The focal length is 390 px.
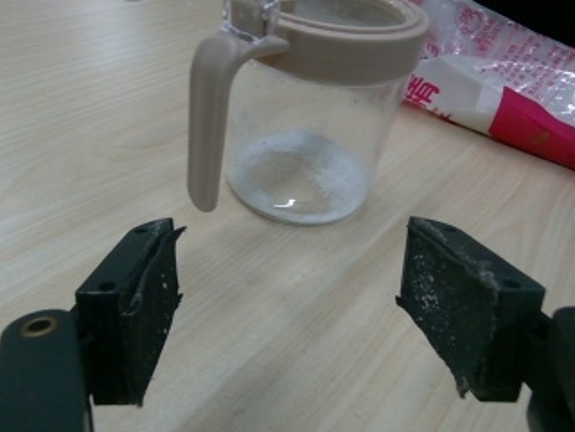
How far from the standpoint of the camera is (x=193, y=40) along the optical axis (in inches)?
13.83

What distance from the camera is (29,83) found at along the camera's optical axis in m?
0.258

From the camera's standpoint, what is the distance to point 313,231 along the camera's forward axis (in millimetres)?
194

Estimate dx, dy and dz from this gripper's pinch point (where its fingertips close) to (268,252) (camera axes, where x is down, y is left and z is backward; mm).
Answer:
(9, 11, -65)

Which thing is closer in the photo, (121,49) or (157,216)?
(157,216)

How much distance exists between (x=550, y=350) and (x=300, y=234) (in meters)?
0.130

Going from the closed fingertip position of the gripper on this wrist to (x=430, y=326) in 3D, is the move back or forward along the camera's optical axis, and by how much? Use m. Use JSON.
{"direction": "back", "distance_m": 0.023}

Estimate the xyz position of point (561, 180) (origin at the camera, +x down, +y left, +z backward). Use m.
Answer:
(-0.022, -0.175, -0.261)

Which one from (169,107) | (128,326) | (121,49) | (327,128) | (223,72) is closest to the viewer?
(128,326)

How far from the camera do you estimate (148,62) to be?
12.12 inches

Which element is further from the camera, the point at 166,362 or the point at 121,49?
the point at 121,49

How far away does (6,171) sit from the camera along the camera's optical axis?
0.626 feet

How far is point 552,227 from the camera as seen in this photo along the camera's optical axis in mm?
223

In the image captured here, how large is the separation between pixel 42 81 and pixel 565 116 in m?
0.344

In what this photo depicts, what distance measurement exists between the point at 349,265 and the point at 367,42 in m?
0.094

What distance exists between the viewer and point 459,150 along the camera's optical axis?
0.889ft

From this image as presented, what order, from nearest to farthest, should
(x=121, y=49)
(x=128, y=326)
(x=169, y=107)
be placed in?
(x=128, y=326) → (x=169, y=107) → (x=121, y=49)

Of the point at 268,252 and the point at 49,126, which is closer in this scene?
the point at 268,252

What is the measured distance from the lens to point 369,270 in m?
0.180

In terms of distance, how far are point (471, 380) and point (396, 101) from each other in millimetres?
118

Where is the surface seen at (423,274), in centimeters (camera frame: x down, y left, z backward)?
(1.4, -3.1, -9.3)

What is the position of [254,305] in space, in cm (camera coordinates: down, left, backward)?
(3.6, 1.4, -15.7)

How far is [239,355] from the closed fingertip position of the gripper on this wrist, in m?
0.054

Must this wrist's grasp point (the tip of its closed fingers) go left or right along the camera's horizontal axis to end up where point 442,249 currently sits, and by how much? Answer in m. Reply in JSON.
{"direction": "right", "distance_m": 0.032}

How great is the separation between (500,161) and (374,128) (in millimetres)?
146

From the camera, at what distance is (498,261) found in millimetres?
78

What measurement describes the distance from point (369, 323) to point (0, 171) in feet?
0.638
